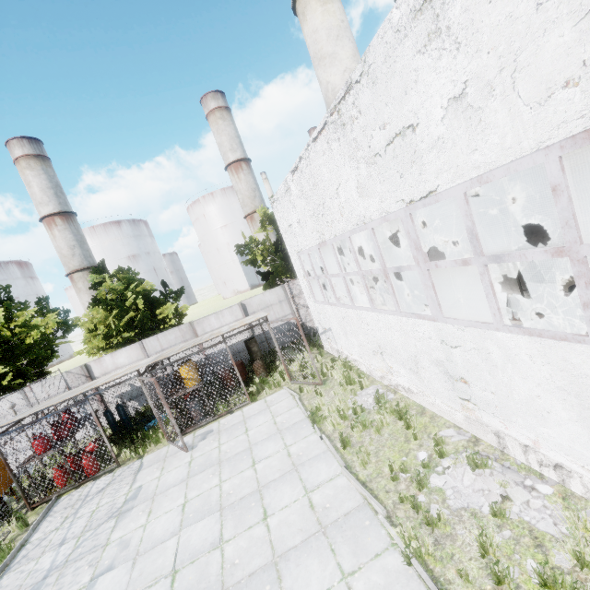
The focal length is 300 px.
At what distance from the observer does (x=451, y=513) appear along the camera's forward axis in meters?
5.07

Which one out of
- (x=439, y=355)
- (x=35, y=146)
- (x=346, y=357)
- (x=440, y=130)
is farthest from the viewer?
(x=35, y=146)

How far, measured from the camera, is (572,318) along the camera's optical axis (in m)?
8.98

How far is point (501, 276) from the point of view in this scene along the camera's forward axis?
10148 millimetres

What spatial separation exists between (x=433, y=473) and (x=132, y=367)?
39.5 feet

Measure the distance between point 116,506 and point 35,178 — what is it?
217 feet

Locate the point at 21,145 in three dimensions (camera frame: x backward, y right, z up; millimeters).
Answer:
(-52250, -48413, 26533)

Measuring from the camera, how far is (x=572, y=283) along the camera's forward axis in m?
8.28

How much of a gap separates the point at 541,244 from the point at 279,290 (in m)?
12.7

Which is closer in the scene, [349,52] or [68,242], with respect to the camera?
[349,52]

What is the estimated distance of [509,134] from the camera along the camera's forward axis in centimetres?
363

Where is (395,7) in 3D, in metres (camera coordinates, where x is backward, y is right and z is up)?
(-4.39, 1.49, 4.28)

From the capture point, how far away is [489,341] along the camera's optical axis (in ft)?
16.9

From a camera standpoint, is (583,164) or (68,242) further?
(68,242)

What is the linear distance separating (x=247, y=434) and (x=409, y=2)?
11157mm

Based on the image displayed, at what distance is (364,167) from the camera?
21.4 ft

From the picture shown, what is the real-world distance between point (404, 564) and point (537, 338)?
156 inches

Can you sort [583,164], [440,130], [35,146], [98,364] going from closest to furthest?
[440,130] → [98,364] → [583,164] → [35,146]

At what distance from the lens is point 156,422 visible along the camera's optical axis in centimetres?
1380

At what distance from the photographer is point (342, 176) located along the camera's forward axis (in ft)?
24.6

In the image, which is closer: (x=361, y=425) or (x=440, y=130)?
(x=440, y=130)

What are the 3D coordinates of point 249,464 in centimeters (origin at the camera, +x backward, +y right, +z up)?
(-846, -131, -485)

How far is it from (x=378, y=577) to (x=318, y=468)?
277 cm
